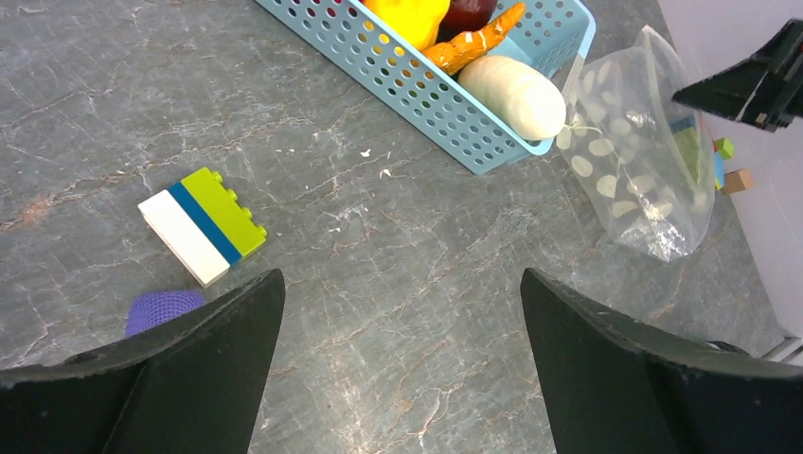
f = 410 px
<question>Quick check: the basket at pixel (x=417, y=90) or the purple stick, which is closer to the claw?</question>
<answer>The purple stick</answer>
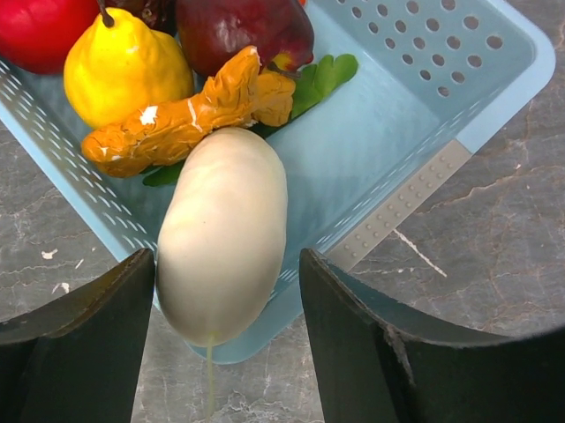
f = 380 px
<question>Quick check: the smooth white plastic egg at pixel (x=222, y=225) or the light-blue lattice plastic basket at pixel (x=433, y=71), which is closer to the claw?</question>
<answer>The smooth white plastic egg</answer>
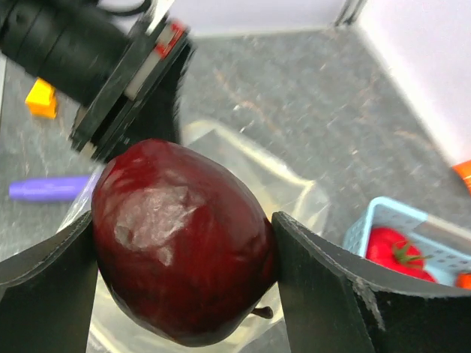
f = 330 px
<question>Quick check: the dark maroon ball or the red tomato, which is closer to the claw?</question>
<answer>The dark maroon ball</answer>
